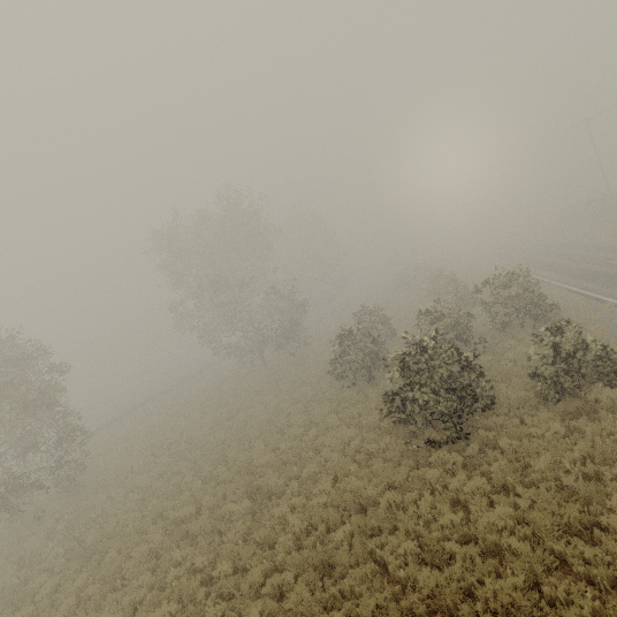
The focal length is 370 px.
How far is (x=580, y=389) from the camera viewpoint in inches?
471

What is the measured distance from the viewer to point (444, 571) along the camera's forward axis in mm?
7495

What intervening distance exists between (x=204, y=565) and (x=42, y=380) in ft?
54.7

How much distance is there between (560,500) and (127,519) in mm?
15905

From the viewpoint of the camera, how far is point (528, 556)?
7.31 m

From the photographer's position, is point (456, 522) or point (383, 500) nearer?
point (456, 522)

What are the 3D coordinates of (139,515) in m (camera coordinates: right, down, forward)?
(-7.19, 8.78, 16.20)

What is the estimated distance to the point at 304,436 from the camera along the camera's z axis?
1707 centimetres

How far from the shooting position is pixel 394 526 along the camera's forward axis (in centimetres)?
999

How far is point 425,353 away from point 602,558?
20.9ft

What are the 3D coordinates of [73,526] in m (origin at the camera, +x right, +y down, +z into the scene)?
(-11.38, 10.51, 18.41)

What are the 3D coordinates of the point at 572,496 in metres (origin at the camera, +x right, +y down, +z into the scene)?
(6.16, 4.37, 8.77)

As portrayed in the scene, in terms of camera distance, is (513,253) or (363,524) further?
(513,253)

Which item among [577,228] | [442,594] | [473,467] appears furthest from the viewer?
[577,228]

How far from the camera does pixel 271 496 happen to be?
13881 millimetres

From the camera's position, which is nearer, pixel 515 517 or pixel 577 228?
pixel 515 517

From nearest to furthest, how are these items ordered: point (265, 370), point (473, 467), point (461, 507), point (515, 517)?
point (515, 517) → point (461, 507) → point (473, 467) → point (265, 370)

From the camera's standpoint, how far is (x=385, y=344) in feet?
92.0

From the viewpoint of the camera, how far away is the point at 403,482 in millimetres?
11118

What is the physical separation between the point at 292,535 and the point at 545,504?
6556 millimetres
